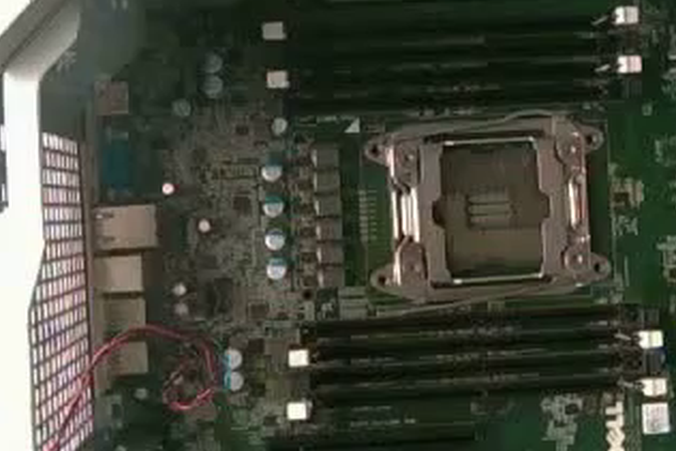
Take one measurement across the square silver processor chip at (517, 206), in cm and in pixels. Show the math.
Actual size ≈ 8.2 cm
Edges: (395, 213), (587, 203)
Size in pixels = √((587 - 395)² + (213 - 203)²) = 192 px
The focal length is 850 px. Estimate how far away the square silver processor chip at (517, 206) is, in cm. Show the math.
Depth = focal length × actual size / size in pixels = 850 × 8.2 / 192 = 36.3 cm
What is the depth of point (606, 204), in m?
0.36
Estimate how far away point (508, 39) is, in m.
0.36
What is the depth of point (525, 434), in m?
0.36
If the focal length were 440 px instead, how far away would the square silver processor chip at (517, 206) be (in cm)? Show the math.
Depth = focal length × actual size / size in pixels = 440 × 8.2 / 192 = 18.8 cm
